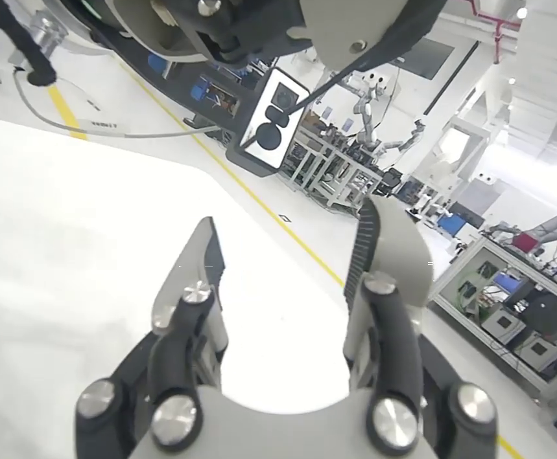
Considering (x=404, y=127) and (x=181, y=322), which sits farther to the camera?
(x=404, y=127)

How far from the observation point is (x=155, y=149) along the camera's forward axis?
2568 millimetres

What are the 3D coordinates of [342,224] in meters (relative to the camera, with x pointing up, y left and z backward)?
(0.086, -0.886, -3.986)

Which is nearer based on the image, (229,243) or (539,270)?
(229,243)

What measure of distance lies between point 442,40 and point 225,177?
20.690ft

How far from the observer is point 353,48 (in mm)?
102

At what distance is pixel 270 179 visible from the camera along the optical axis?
3.944m

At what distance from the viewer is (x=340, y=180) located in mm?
4419

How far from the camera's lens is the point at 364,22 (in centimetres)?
9.0

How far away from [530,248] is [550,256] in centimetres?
74.6

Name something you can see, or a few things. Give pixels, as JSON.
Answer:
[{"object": "thin black plastic zip tie", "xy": [315, 95]}]

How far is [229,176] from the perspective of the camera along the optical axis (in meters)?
3.105

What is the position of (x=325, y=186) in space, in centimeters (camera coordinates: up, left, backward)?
(67.7, -72.9, -437.7)

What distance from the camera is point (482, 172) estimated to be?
6195 millimetres

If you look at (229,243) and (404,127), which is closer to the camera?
(229,243)

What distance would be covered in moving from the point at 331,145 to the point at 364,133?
0.515 meters

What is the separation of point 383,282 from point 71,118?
9.008 feet

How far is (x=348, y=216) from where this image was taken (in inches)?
179.65
